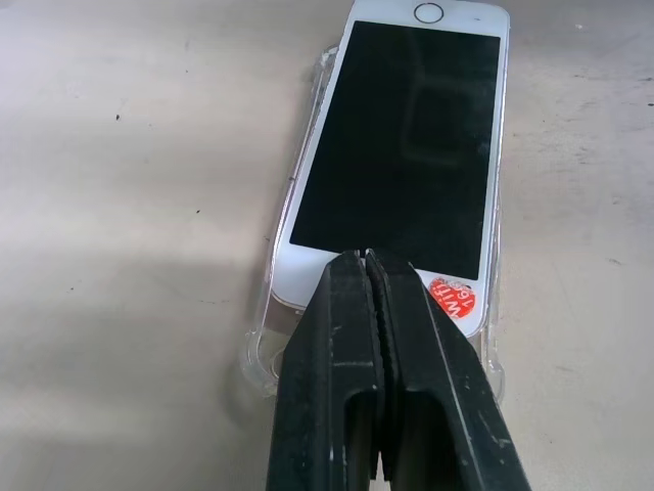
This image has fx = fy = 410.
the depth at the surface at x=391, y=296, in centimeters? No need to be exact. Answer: 7 cm
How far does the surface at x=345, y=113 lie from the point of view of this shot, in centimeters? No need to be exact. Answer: 13 cm
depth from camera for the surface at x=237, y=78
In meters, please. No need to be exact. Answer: 0.14 m
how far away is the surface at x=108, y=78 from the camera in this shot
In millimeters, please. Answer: 145 mm
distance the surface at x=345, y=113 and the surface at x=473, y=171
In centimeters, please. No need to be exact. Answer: 4 cm
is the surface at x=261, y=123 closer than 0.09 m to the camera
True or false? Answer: false
